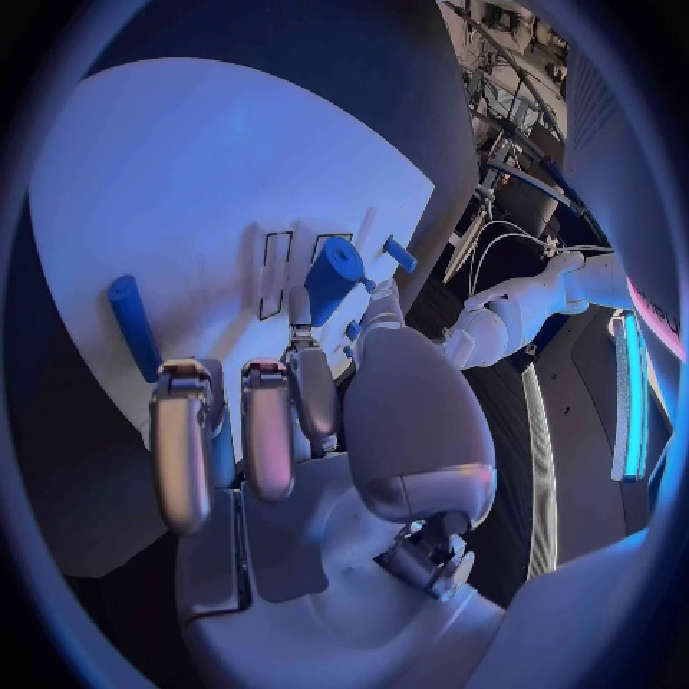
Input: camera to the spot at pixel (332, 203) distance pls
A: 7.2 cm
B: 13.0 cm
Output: B
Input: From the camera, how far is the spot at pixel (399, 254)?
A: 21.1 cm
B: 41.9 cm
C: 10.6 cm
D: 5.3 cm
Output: A
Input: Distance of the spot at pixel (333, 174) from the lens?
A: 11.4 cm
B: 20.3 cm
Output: A
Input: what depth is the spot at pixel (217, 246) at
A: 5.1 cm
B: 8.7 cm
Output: B
